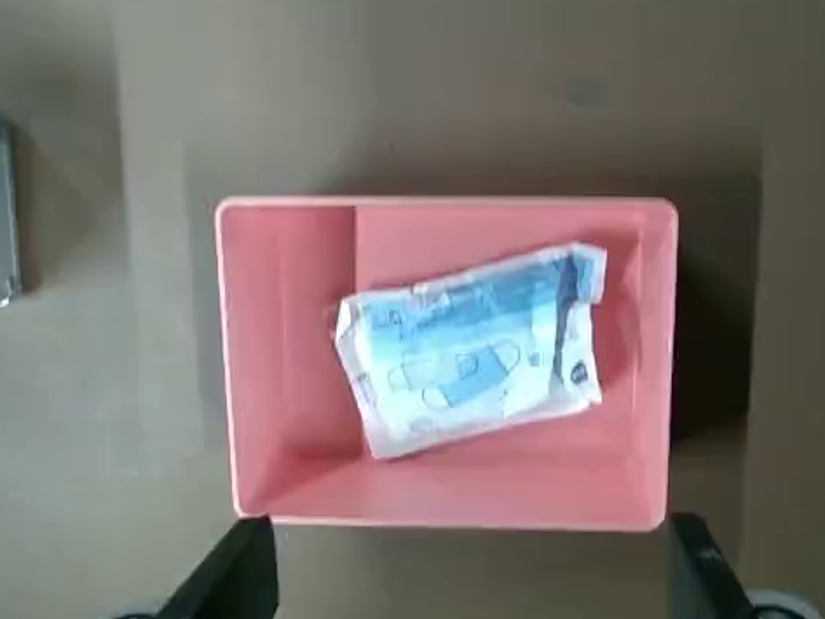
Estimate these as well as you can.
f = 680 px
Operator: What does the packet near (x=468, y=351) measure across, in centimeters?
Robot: about 13.3cm
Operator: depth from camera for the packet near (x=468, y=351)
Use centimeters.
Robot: about 55.5cm
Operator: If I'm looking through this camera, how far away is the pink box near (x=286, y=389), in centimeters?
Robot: about 58.2cm
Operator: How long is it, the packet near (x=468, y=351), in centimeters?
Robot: about 21.0cm
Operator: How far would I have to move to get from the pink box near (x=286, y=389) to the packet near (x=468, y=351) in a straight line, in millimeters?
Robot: about 165mm
